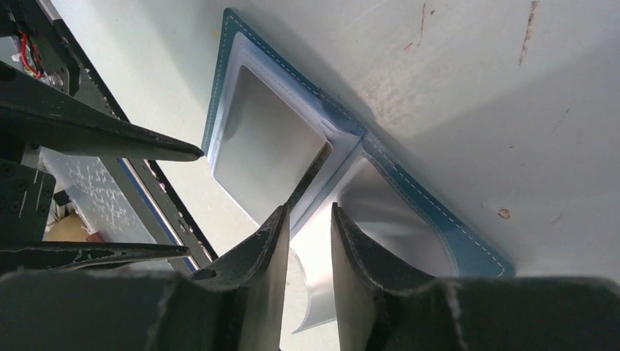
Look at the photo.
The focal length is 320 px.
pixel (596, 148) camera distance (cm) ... 8
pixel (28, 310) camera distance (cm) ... 3
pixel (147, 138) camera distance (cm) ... 14
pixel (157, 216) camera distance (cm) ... 34
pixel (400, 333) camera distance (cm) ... 5
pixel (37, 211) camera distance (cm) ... 16
